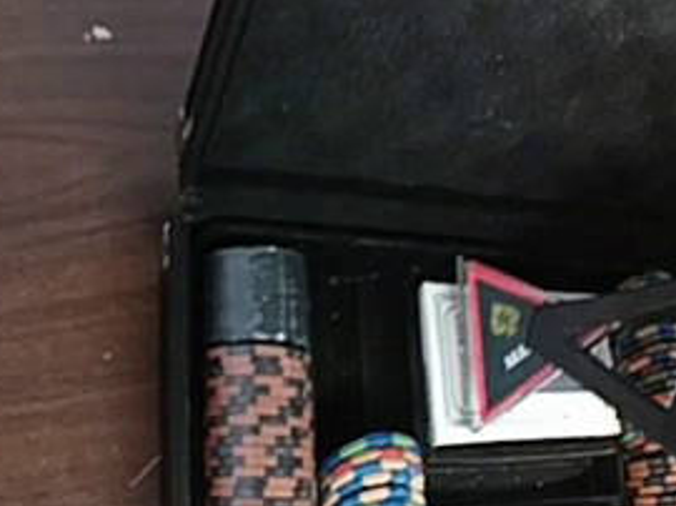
Pixel (652, 427) and pixel (411, 259): how much farther off is the second one?
=> Pixel (411, 259) sits 7 centimetres further back.
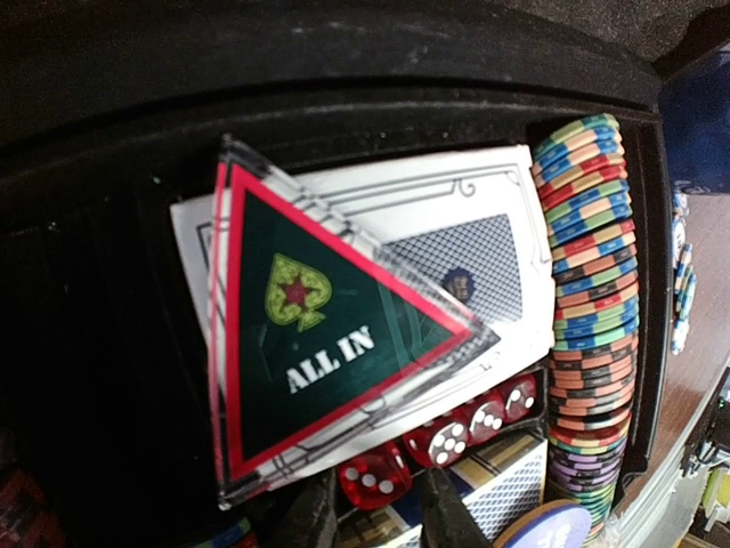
Pixel (538, 248) and pixel (665, 409): how much farther off is the second one?
=> Pixel (665, 409) sits 17 centimetres further back.
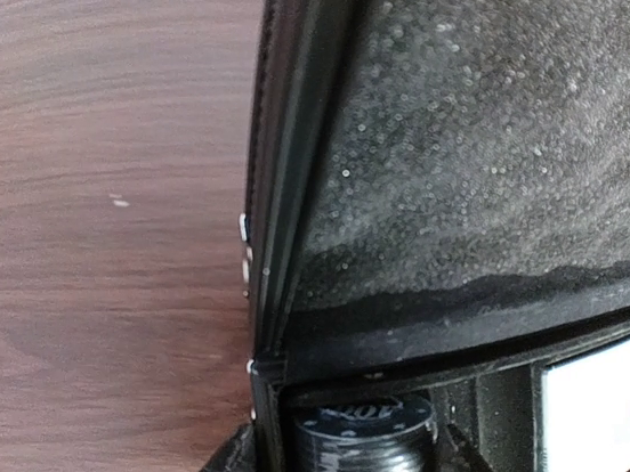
Pixel (272, 456) and pixel (452, 336): how much farther off is the second one?
=> Pixel (452, 336) sits 2 centimetres further back.
